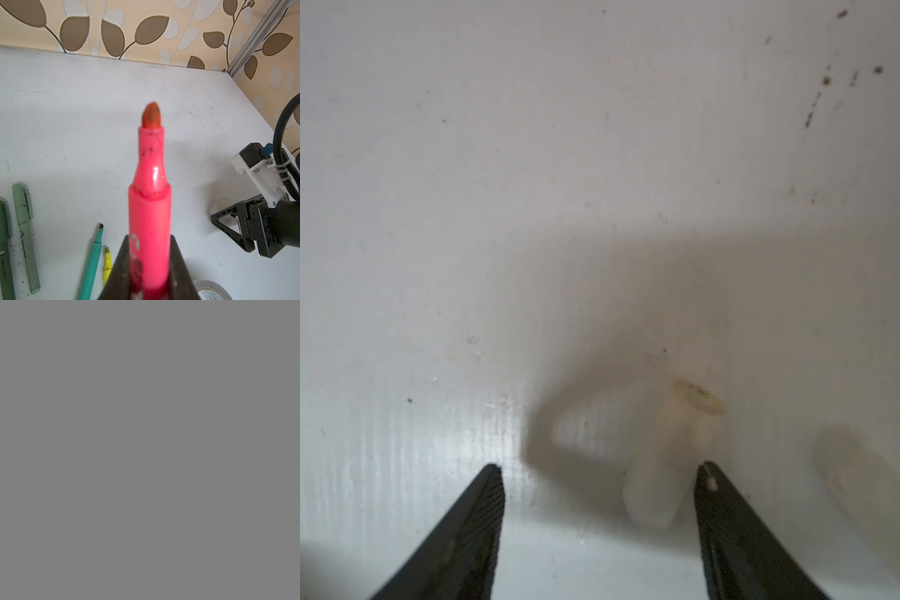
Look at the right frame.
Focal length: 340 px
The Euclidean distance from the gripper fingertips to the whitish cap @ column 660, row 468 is 2.1 cm.
